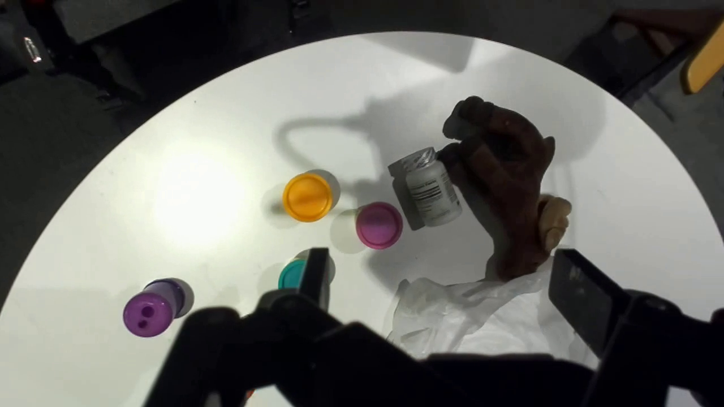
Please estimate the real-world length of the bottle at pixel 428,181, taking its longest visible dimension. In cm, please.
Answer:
8.7 centimeters
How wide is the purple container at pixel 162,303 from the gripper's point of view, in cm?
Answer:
4.2 centimeters
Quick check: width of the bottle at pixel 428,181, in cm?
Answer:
4.7 centimeters
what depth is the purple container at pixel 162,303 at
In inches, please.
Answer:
15.7 inches
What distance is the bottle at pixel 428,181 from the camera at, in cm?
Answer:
45.9 centimeters
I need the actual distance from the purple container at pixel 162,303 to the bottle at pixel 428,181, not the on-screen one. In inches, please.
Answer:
11.7 inches
